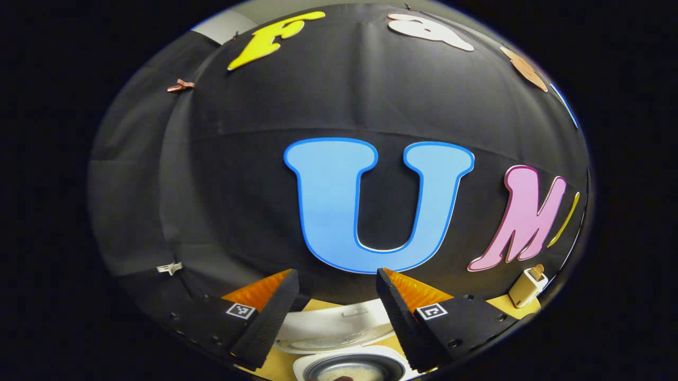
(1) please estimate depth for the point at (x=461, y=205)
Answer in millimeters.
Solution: 250
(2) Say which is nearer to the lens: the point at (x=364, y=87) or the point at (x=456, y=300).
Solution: point at (x=456, y=300)
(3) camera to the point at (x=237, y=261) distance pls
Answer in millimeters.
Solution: 443
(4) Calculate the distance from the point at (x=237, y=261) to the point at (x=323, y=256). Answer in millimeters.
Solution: 325
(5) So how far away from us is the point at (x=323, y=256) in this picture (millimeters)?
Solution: 342
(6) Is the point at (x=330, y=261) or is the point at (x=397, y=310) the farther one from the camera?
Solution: point at (x=330, y=261)
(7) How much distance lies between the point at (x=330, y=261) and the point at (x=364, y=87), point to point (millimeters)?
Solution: 391
